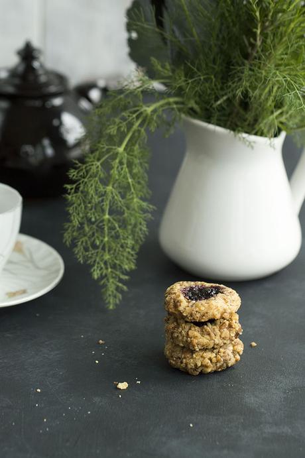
Operator: Would the stack of cookie at pixel (202, 327) go between two walls 3.4 centimetres apart? (Y/N)
Robot: N
Operator: The oat cookie at pixel (203, 357), the dark berry jam filling at pixel (200, 292): bigger?
Robot: the oat cookie
Operator: The oat cookie at pixel (203, 357) to the dark berry jam filling at pixel (200, 292), how far in cm?
Robot: approx. 4.3 centimetres
